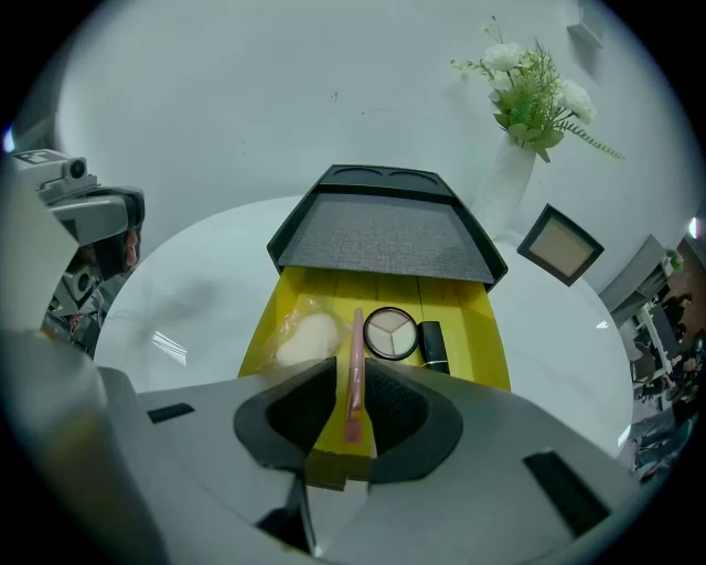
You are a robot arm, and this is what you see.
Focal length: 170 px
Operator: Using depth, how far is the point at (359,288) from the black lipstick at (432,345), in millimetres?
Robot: They're about 97mm apart.
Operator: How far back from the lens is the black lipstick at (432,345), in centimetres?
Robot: Approximately 12.7cm.
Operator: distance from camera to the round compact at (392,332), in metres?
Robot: Roughly 0.140m.
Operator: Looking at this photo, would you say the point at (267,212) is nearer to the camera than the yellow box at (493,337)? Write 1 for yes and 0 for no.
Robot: 0
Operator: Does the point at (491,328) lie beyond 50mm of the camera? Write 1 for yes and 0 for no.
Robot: 1
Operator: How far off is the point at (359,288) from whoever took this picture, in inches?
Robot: Its depth is about 7.4in.
